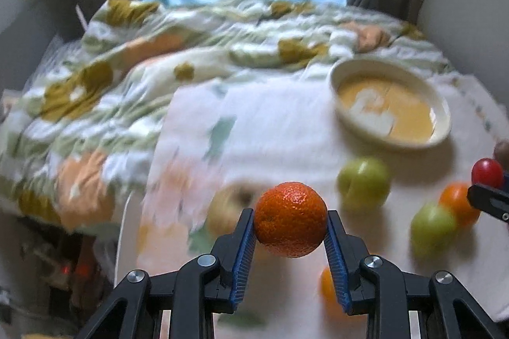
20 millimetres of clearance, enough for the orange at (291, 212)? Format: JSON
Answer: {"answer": false}
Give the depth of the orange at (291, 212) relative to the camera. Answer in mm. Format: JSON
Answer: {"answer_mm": 96}
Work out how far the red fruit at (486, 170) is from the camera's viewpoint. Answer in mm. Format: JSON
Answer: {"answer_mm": 132}
